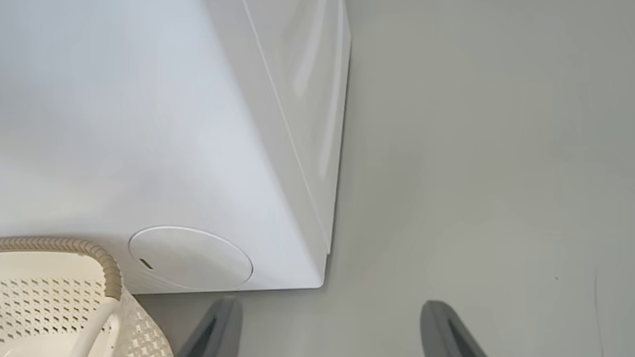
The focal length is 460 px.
Q: Roughly how far is pixel [317, 256] from pixel [206, 296] in the actual scene?
A: approximately 14.6 centimeters
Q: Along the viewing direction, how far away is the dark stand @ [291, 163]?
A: dark stand not visible
Q: State how much farther from the camera pixel [248, 247] is than pixel [100, 171].
A: approximately 6.2 centimeters
Q: Measure how much further back pixel [3, 344] is relative to the washing machine @ [96, 92].
A: approximately 22.6 centimeters
